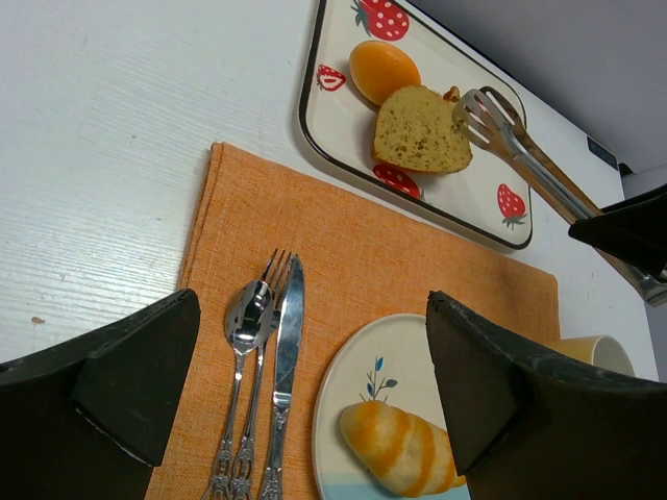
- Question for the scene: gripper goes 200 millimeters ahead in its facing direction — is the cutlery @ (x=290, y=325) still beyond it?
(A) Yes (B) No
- (B)
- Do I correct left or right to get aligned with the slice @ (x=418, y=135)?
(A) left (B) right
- (B)
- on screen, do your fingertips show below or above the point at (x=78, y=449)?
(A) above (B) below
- (A)
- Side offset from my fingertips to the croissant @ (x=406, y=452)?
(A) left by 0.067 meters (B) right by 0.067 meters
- (B)
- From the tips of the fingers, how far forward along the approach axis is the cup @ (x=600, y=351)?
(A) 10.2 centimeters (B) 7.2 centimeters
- (A)
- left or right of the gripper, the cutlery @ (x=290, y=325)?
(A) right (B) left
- (B)
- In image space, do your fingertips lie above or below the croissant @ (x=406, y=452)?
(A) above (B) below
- (A)
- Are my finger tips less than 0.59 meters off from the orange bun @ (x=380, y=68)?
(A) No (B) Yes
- (B)
